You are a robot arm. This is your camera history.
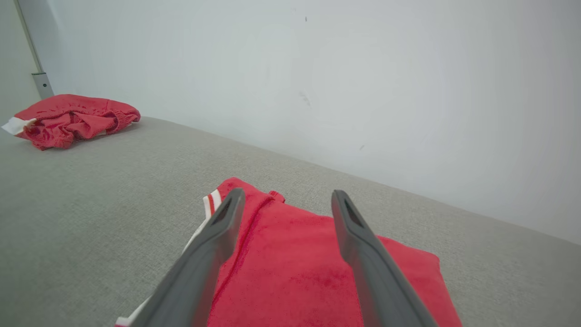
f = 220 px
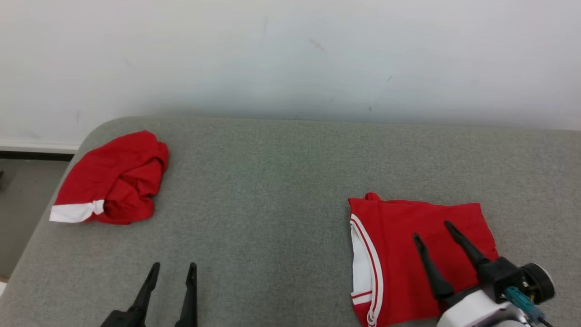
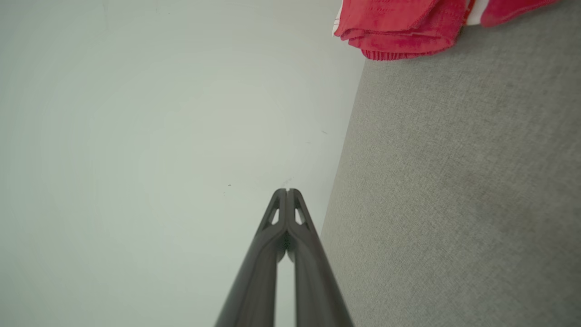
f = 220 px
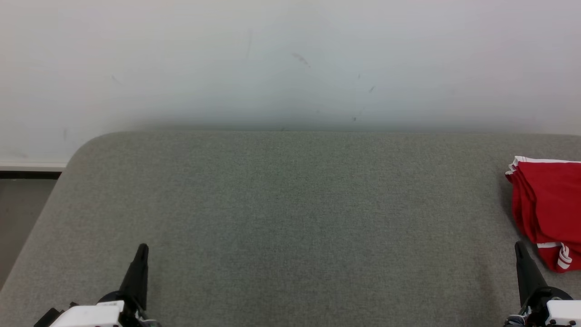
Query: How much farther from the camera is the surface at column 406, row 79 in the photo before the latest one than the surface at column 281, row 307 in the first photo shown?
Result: 2.5 in
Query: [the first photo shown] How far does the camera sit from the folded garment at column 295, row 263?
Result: 6.7 in
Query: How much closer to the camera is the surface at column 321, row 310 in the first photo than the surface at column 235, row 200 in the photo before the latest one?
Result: 20.9 in
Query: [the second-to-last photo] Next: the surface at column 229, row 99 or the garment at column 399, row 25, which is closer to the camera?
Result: the garment at column 399, row 25
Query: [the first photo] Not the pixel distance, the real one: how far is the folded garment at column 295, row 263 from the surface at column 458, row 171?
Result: 18.6 in
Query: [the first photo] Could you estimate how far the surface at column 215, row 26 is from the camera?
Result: 22.3 in
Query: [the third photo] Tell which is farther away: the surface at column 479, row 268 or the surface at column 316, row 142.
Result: the surface at column 316, row 142
